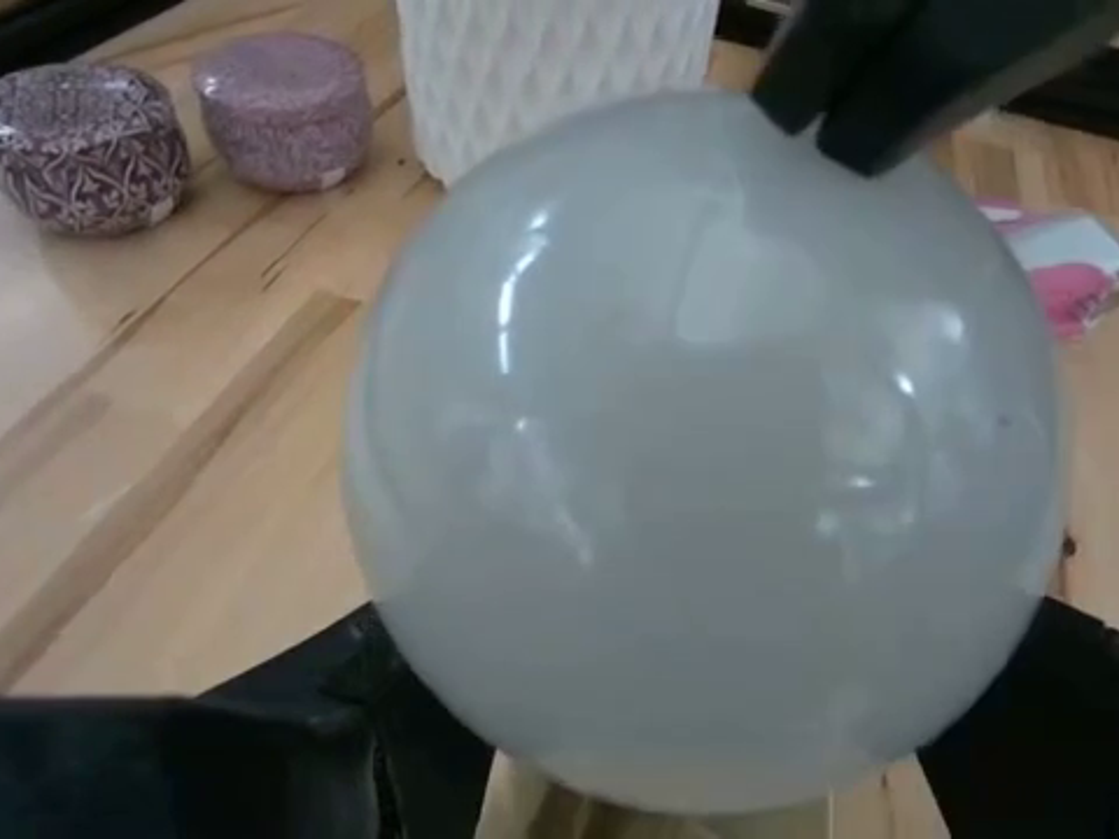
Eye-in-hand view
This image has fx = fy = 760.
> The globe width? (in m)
0.061 metres
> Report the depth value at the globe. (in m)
Roughly 0.055 metres.
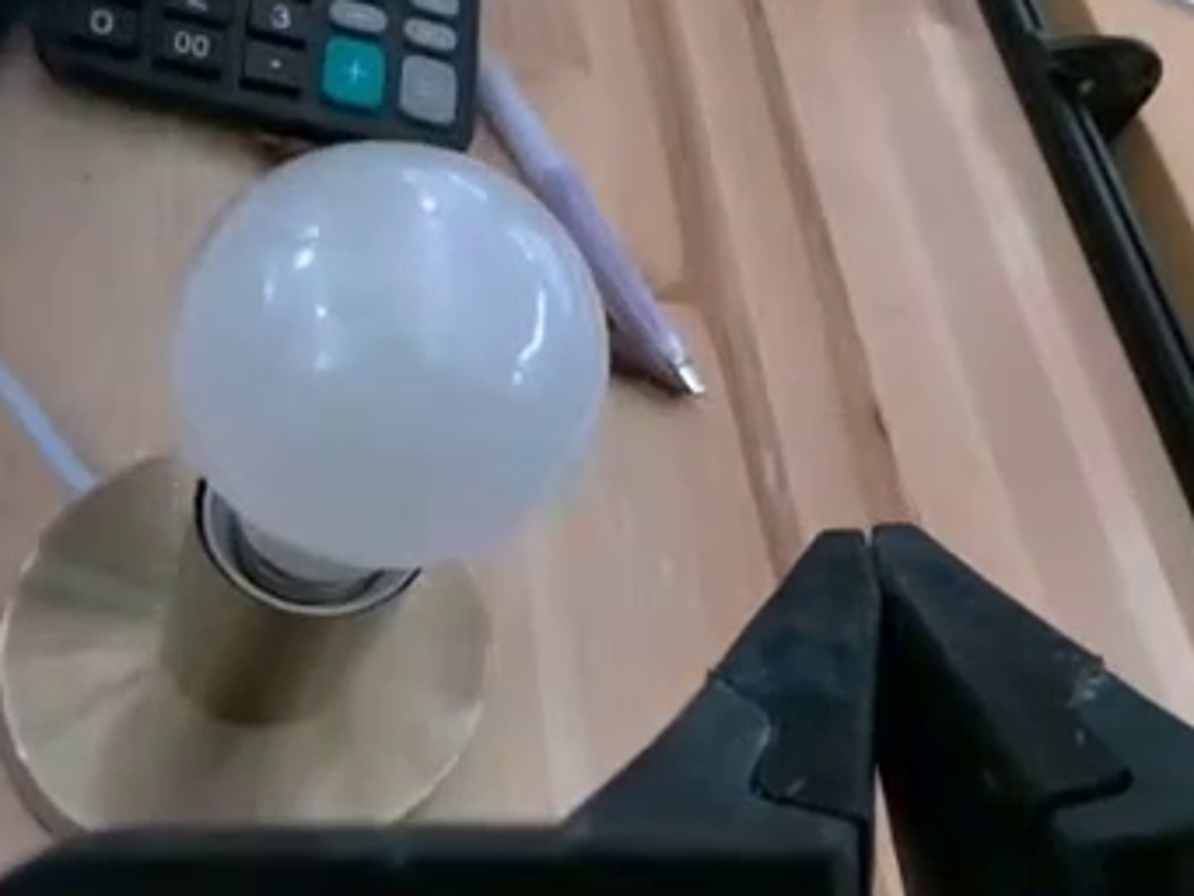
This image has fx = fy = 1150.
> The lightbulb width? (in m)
0.056 metres
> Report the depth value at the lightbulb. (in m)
Roughly 0.145 metres.
